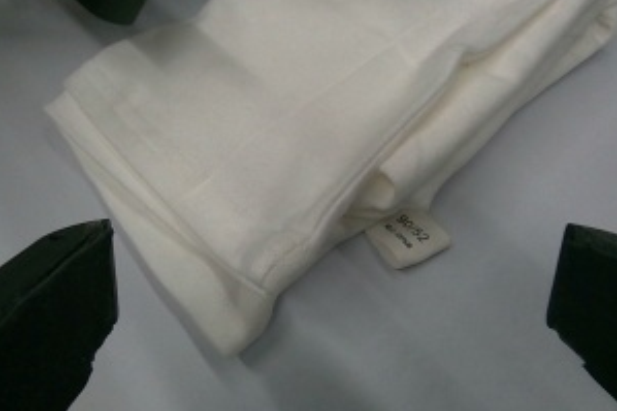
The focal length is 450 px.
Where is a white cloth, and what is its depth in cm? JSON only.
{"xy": [281, 118], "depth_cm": 15.9}
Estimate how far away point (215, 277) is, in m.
0.14
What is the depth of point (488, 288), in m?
0.14
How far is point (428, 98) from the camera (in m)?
0.14
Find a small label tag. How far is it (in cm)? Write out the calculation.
Position in the image: (407, 236)
Edges: (381, 252), (435, 222)
Size in pixels = sqrt((435 - 381)^2 + (252 - 222)^2) = 62 px
True size ≈ 2.2 cm
Distance = focal length * true size / size in pixels = 450 * 2.2 / 62 = 16.0 cm
